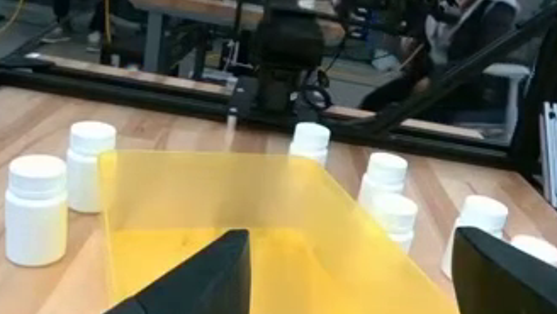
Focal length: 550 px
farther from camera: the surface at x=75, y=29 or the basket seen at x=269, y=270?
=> The surface at x=75, y=29.
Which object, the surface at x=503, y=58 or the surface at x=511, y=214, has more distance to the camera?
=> The surface at x=503, y=58.
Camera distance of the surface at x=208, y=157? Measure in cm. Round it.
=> 45 cm.
